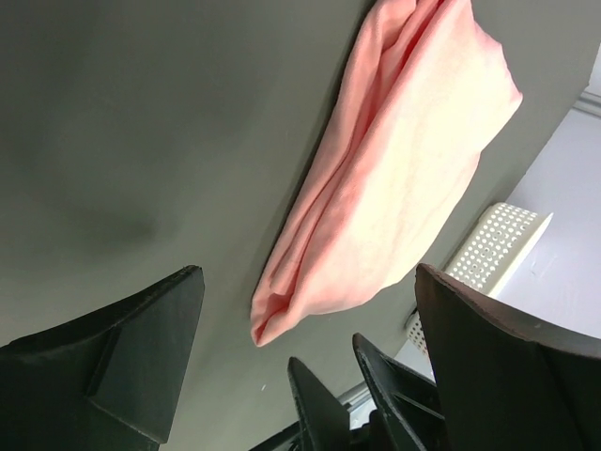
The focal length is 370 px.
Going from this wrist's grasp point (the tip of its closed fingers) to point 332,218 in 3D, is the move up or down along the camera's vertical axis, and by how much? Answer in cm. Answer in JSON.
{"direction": "up", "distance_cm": 2.3}

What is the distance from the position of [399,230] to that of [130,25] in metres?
0.229

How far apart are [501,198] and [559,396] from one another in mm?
721

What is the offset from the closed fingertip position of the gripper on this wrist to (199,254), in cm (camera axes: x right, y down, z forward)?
(-5.3, -0.5, 3.2)

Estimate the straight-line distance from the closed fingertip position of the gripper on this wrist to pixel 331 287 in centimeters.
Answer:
10.5

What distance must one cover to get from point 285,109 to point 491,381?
134 mm

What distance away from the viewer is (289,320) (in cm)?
22.5

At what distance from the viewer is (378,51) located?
0.173 m

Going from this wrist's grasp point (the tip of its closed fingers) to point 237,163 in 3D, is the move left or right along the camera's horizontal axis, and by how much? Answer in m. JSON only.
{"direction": "left", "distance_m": 0.032}

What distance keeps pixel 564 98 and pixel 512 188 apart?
0.181 meters

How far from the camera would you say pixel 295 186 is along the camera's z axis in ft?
0.679

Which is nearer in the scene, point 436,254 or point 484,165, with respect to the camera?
point 484,165

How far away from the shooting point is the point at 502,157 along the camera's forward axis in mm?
525

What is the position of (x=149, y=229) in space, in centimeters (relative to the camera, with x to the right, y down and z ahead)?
(-6.5, 0.1, 15.2)

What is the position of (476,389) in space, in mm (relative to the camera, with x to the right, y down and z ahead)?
(44, 42, 94)

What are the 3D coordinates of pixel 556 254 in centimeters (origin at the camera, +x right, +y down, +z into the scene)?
(51.9, 5.8, 75.0)

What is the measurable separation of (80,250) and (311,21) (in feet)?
0.422

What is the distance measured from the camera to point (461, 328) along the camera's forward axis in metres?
0.103

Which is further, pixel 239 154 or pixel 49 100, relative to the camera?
pixel 239 154

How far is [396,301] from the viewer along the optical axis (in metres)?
0.543

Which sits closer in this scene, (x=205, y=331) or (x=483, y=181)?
(x=205, y=331)

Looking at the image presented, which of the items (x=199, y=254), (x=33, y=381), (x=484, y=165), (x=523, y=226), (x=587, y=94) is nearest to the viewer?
(x=33, y=381)

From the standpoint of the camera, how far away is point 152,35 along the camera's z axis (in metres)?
0.112

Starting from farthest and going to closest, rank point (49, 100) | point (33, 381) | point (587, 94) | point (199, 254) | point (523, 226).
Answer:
point (587, 94) → point (523, 226) → point (199, 254) → point (49, 100) → point (33, 381)

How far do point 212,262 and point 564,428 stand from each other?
0.160 m

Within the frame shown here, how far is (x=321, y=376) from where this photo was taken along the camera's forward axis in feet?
1.547

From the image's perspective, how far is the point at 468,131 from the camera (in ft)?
0.908
